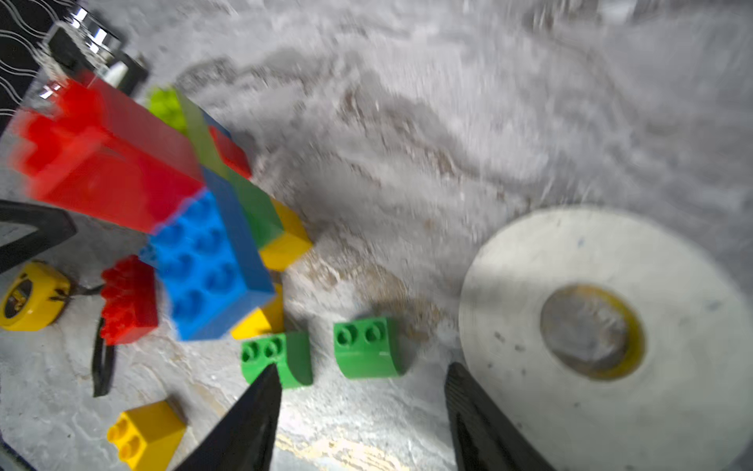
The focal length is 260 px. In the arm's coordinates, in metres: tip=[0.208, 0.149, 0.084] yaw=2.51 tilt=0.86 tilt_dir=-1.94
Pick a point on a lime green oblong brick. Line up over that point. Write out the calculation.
Lime green oblong brick: pixel (367, 349)
Where the gripper would land: (394, 366)
Offset right in the picture ~ -0.013 m
Offset up in the picture ~ 0.008 m
Picture right, in the arm's axes = (cos(yaw), sin(yaw)) = (cos(2.51), sin(2.51)) = (-0.807, 0.590)
Picture up, in the arm's axes = (-sin(yaw), cos(yaw)) = (-0.590, -0.807)
Move = offset right * picture right + offset up * picture up = -0.013 * (-0.807, 0.590) + 0.008 * (-0.590, -0.807) = (0.006, -0.014) m
Target = tip + move = (0.208, 0.149) + (0.006, -0.014) = (0.214, 0.135) m
Distance to move = sqrt(0.006**2 + (-0.014)**2) = 0.015 m
Lined up before moving (within 0.02 m)? 0.015 < 0.02, so yes
